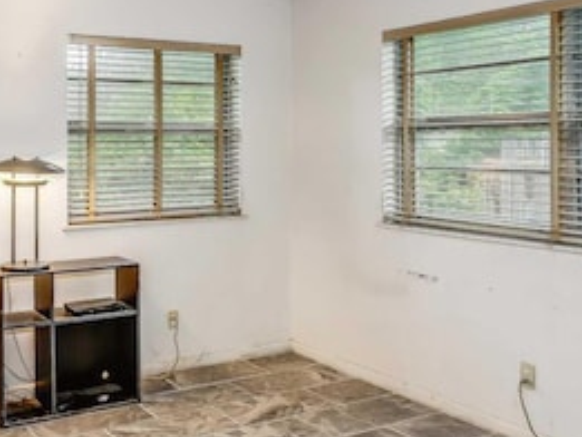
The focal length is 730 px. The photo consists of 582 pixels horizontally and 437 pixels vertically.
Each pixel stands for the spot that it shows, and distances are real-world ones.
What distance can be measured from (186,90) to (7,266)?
1.59m

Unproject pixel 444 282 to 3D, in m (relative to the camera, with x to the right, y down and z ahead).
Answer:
(0.78, 0.32, 4.10)

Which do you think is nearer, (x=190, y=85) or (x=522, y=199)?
(x=522, y=199)

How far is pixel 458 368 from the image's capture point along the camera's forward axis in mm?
4077

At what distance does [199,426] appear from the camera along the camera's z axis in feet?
12.3

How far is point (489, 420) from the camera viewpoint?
3.95 metres

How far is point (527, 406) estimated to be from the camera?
3775mm

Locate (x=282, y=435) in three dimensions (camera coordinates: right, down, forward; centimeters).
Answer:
(-7, 105, 372)

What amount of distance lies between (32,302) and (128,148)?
1.08m

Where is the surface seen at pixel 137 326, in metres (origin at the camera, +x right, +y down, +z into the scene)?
(-0.87, 0.60, 4.06)

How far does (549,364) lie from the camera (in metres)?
3.67

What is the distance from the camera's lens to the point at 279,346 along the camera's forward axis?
509cm

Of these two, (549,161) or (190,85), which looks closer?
(549,161)

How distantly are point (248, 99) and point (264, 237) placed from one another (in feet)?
3.06

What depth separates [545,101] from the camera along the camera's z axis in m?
3.65

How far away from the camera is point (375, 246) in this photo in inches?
176

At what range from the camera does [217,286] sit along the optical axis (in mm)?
4774

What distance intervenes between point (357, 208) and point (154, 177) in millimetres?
1253

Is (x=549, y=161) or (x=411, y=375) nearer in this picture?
(x=549, y=161)

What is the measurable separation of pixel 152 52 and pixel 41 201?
1158 mm

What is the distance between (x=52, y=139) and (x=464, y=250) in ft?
7.54
